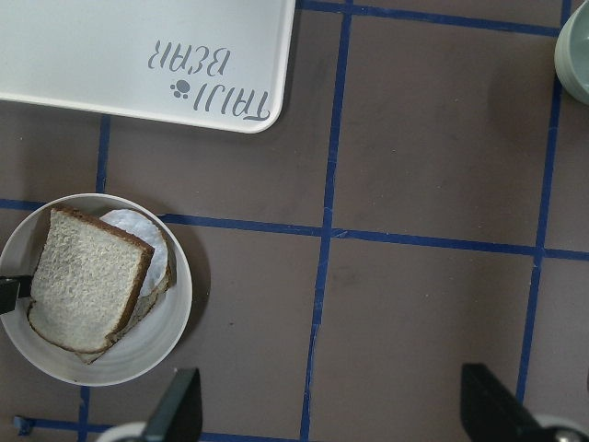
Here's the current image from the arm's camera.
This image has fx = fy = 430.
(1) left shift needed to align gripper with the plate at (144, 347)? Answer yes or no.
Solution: yes
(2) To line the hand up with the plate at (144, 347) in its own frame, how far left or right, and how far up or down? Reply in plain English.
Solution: Go 17.6 centimetres left and 11.0 centimetres down.
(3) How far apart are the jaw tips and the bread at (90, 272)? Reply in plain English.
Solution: I'd put it at 33.6 centimetres.
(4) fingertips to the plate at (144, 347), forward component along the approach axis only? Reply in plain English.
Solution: 28.6 centimetres from the fingertips.
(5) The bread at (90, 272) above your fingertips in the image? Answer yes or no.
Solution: Yes.
